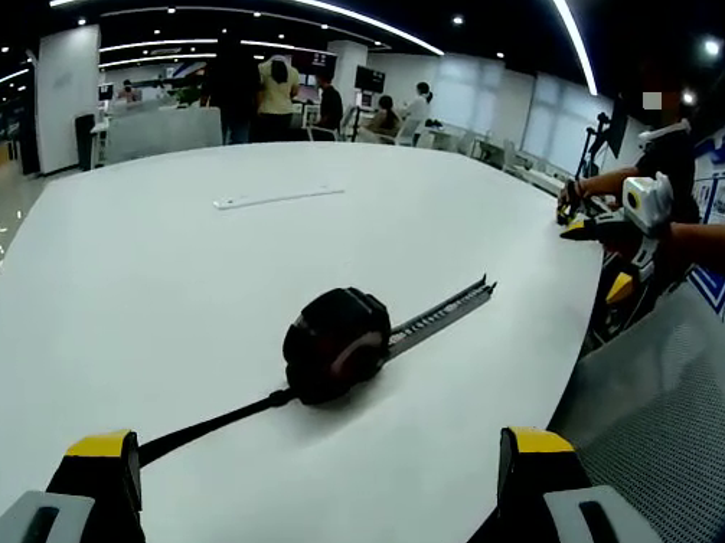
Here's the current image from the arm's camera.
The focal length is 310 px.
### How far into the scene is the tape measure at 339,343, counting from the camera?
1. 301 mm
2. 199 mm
2

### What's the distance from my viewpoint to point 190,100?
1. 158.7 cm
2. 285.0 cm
2

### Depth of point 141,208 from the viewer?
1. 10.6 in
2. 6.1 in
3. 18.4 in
3

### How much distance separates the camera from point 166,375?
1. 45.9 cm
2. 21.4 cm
2

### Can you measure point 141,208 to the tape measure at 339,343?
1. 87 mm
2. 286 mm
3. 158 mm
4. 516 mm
4

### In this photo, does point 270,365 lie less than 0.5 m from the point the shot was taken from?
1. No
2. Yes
2

